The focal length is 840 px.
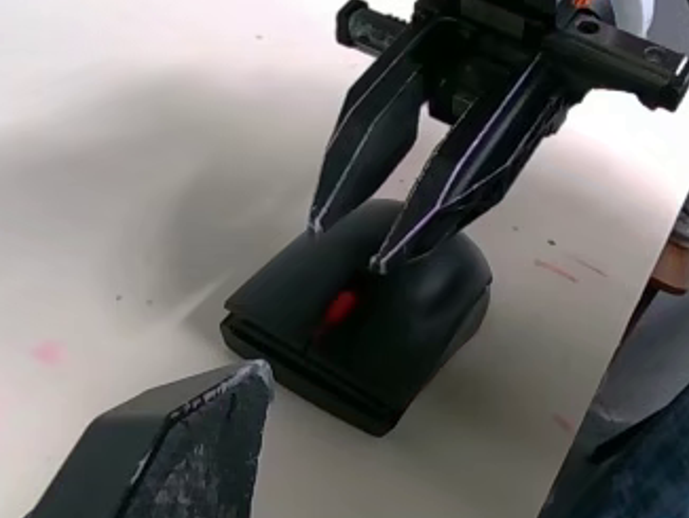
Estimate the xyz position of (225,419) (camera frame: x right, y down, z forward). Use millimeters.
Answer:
(-12, 17, 91)

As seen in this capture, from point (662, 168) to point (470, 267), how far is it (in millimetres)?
276

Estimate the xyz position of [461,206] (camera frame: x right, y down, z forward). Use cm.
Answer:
(3.2, -1.4, 22.5)

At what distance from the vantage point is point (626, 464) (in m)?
1.013

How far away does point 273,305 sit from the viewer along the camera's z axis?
24.3 cm

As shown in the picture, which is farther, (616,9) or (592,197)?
(592,197)

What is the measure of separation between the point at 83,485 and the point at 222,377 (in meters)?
0.026

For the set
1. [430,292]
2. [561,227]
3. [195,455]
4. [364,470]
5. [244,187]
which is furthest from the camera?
[561,227]

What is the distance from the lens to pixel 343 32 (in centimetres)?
27.9

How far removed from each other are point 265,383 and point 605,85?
0.154m

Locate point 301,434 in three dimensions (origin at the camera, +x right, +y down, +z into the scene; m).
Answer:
(-0.011, 0.047, 0.224)

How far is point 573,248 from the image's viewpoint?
37.2 centimetres

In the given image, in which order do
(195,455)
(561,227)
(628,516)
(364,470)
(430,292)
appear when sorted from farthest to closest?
1. (628,516)
2. (561,227)
3. (430,292)
4. (364,470)
5. (195,455)

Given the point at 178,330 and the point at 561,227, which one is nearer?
the point at 178,330

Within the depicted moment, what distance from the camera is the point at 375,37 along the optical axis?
0.272m

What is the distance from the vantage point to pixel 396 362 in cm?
23.9

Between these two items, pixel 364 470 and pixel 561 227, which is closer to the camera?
pixel 364 470

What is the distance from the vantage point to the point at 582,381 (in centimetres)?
28.7

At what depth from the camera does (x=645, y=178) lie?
0.480 m

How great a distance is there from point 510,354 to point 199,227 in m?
0.114

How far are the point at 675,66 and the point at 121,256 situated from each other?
0.554 ft

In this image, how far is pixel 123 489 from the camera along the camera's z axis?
69 millimetres

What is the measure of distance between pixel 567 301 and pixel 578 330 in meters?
0.020
